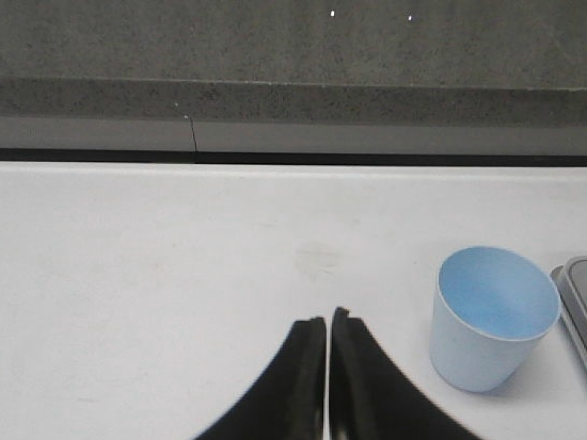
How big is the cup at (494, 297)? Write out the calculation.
Real size ≈ 9.9 cm
Edges: (434, 367), (527, 260)
Size in the image = √((527 - 434)² + (367 - 260)²) = 142 px
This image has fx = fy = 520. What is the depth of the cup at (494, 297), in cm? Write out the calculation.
Depth = focal length · real size / size in the image = 520 · 9.9 / 142 = 36.3 cm
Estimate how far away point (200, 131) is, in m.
0.523
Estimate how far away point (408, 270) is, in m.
0.447
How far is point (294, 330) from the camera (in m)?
0.114
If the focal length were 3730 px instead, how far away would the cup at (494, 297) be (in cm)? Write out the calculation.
Depth = focal length · real size / size in the image = 3730 · 9.9 / 142 = 260.0 cm
